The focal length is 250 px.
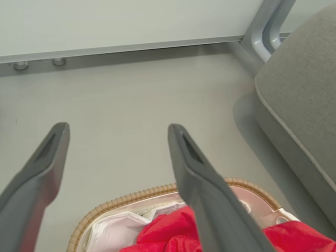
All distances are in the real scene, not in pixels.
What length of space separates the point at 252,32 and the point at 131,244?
0.669 meters

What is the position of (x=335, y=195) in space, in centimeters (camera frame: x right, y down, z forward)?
(27.7, 11.6, 47.4)

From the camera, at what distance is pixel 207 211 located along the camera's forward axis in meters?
0.075

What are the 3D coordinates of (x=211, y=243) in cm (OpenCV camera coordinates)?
(1.2, 3.2, 7.1)

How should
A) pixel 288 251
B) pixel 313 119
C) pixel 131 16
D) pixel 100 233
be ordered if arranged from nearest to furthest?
pixel 100 233 → pixel 288 251 → pixel 313 119 → pixel 131 16

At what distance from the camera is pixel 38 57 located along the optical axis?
52.3 cm

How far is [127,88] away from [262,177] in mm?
372

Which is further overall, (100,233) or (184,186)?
(100,233)

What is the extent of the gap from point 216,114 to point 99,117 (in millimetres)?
297

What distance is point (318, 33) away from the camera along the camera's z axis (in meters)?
0.455

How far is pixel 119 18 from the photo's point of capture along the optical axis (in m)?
0.544

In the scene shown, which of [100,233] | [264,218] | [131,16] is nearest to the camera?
[100,233]

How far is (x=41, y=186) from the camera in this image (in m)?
0.071

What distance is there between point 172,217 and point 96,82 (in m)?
0.413

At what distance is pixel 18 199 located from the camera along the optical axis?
0.063 metres

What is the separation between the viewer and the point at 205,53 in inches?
31.84

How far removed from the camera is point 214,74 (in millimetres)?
756

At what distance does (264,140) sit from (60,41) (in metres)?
0.539

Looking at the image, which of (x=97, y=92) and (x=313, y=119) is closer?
(x=313, y=119)

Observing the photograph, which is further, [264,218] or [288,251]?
[264,218]

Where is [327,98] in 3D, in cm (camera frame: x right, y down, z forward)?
(25.2, -4.5, 44.8)

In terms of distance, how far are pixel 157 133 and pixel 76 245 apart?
34.3 centimetres

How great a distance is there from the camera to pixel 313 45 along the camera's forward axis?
0.459 metres
